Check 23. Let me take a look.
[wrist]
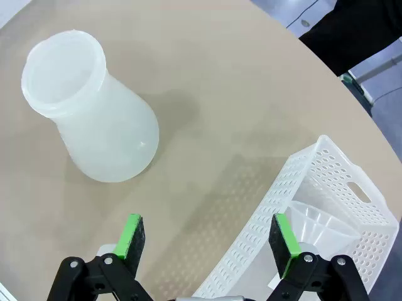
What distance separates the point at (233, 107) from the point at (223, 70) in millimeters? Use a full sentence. As the crow flies, the point at (233, 107) to the point at (223, 70) is 53mm.
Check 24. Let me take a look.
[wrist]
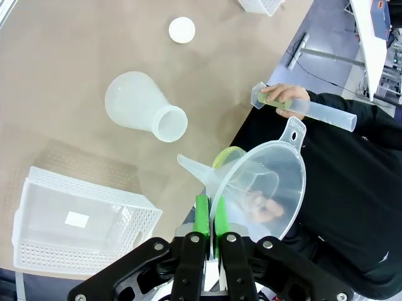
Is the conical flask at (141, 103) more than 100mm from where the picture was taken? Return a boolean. true
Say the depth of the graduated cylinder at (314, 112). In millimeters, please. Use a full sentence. The camera sees the graduated cylinder at (314, 112) at a depth of 440mm.
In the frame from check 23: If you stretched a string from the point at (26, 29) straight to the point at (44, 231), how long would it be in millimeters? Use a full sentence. Measured in 3D, the distance from the point at (26, 29) to the point at (44, 231) is 312mm.
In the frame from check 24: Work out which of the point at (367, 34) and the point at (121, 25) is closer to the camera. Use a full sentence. Looking at the point at (367, 34) and the point at (121, 25), what sits nearer the lens is the point at (121, 25).
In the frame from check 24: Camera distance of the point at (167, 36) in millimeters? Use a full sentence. Measured from the camera, the point at (167, 36) is 390mm away.
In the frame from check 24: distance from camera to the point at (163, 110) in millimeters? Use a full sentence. The range from the camera to the point at (163, 110) is 271mm.
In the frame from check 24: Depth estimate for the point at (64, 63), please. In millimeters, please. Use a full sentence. Measured from the camera, the point at (64, 63) is 305mm away.
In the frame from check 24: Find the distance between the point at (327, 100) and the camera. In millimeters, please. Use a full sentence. Measured from the camera, the point at (327, 100) is 558mm away.
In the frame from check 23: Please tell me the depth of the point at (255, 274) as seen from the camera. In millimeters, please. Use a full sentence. From the lens, the point at (255, 274) is about 264mm away.
